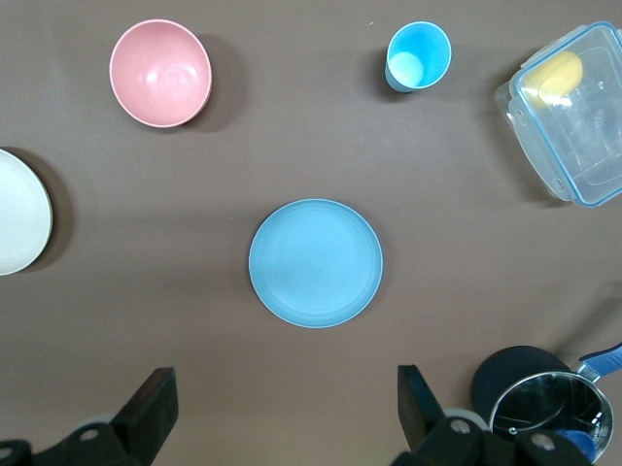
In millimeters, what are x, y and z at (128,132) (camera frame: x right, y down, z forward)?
(-274, -152, 554)

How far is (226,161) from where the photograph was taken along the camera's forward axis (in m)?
0.558

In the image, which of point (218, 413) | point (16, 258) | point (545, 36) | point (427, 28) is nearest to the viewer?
point (427, 28)

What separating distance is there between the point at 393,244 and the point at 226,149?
0.286 m

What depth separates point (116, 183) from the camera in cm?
56.8

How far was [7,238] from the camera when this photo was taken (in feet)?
1.810

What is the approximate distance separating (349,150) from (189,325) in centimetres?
37.3

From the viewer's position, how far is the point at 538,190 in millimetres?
550

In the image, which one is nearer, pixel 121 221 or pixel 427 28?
pixel 427 28

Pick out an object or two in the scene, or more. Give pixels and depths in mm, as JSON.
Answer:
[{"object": "blue plate", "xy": [316, 262], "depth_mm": 577}]

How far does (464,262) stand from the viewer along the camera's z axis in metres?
0.573

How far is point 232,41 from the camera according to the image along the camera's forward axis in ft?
1.737

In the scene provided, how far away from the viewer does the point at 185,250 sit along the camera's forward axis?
1.911 ft

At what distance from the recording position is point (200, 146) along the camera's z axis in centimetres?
55.5

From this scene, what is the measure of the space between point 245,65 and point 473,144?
0.348m

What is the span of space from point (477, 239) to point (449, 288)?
0.285 ft

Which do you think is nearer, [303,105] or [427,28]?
[427,28]

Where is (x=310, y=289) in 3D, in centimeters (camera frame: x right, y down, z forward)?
(-0.5, 8.6, 58.3)
